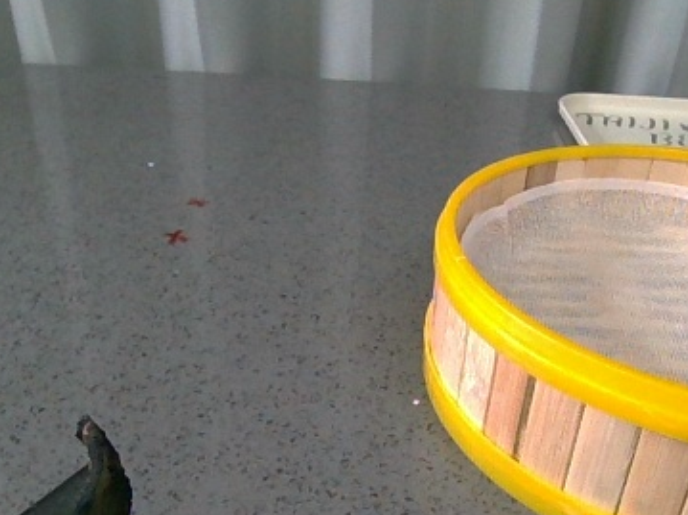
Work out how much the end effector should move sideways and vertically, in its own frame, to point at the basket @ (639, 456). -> right: 71 mm and down: 80 mm
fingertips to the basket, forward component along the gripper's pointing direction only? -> 100 mm
